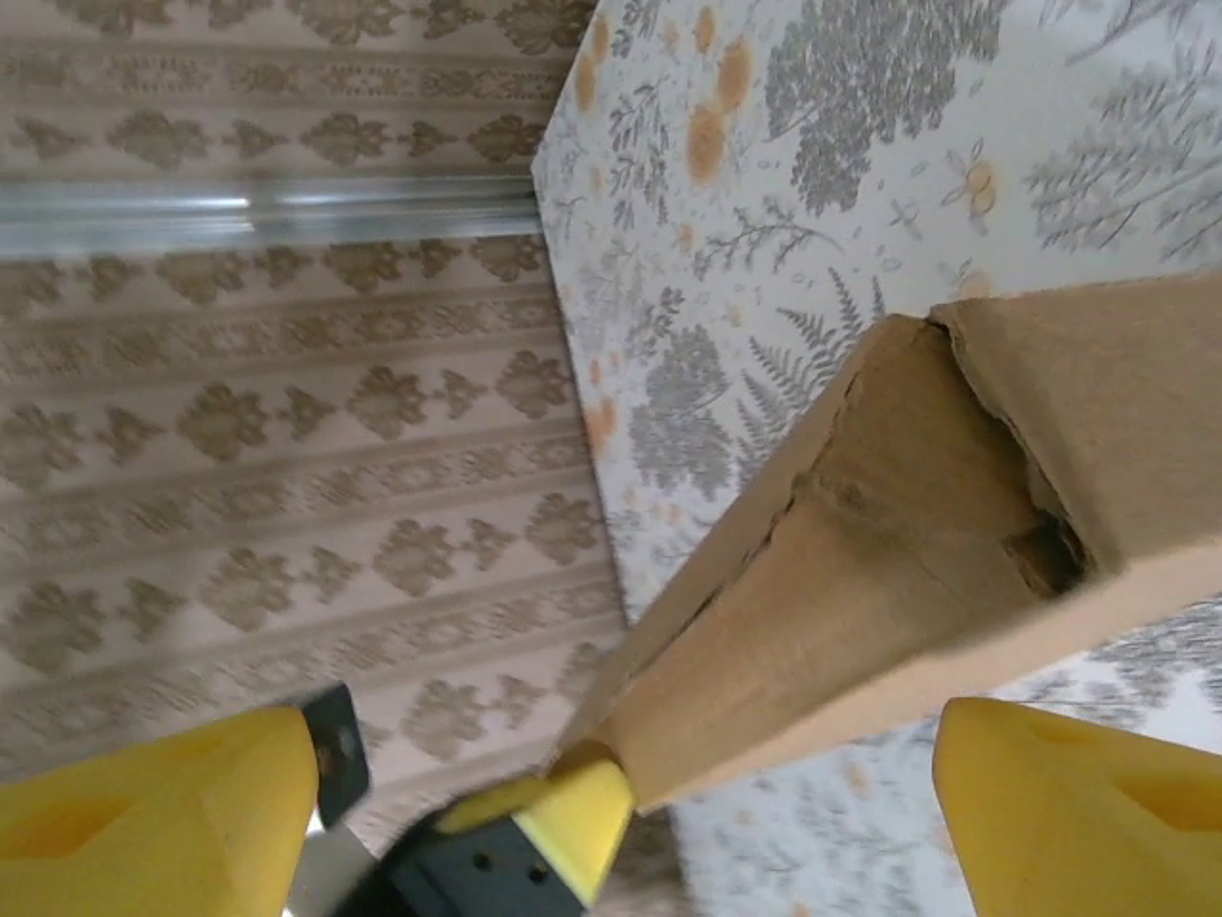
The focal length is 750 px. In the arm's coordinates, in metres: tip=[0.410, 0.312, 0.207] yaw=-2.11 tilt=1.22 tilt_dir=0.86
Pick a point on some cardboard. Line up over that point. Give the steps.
Cardboard: pixel (990, 501)
Going straight down, the gripper lands at: (891, 672)
Error right in the picture ≈ 0.013 m
Error up in the picture ≈ 0.030 m
Picture right, in the arm's axes = (cos(yaw), sin(yaw)) = (cos(-2.11), sin(-2.11)) = (-0.513, -0.858)
Picture up, in the arm's axes = (-sin(yaw), cos(yaw)) = (0.858, -0.513)
Move = error right * picture right + error up * picture up = 0.013 * (-0.513, -0.858) + 0.030 * (0.858, -0.513) = (0.019, -0.027) m
New position = tip + move = (0.410, 0.312) + (0.019, -0.027) = (0.429, 0.285) m
Length of the move = sqrt(0.019^2 + (-0.027)^2) = 0.033 m
Lined up before moving (within 0.02 m)? 0.033 >= 0.02, so no
